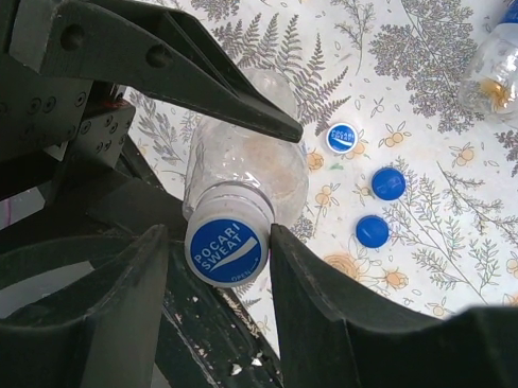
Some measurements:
From the camera's viewpoint, should the bottle located at column 246, row 184 be moved right or left to close the sideways gap to the blue cap located at column 372, row 227?

Right.

In a nearest-first ordering of the blue cap located at column 372, row 227 and the bottle located at column 246, row 184 by distance from the camera, would placing the bottle located at column 246, row 184 second be correct or wrong?

Wrong.

In a copy of this image mirrored top-to-bottom, is the white cap located at column 229, row 223 to the right or left of the blue cap located at column 372, row 227?

Left.

Using a camera frame where z increases straight out from the lens, is the z value of the bottle located at column 246, row 184 smaller than that of the blue cap located at column 372, row 227?

Yes.

